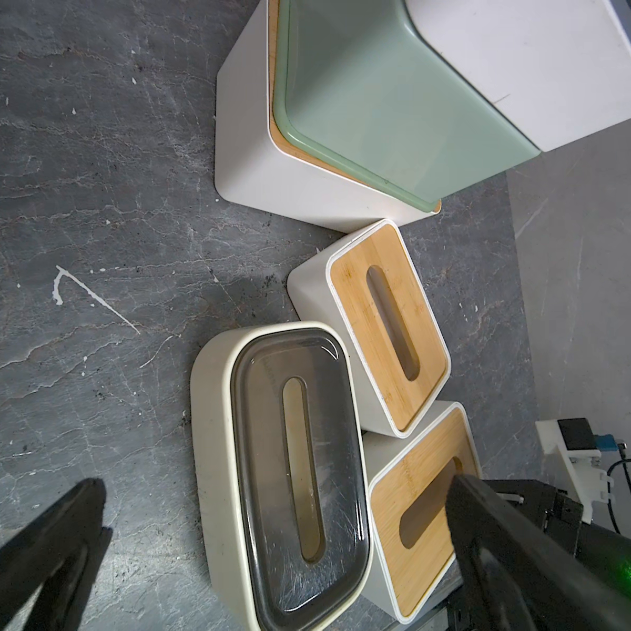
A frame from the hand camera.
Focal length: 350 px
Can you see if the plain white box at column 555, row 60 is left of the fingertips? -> no
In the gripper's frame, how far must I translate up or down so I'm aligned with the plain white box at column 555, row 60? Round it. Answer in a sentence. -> Move 11 cm up.
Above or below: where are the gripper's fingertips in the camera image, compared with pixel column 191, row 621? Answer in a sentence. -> The gripper's fingertips appear above pixel column 191, row 621 in the camera image.
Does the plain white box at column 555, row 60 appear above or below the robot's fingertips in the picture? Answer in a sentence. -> In the picture, the plain white box at column 555, row 60 is above the robot's fingertips.
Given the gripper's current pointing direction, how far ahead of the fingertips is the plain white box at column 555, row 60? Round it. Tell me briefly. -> About 16 cm along the axis.
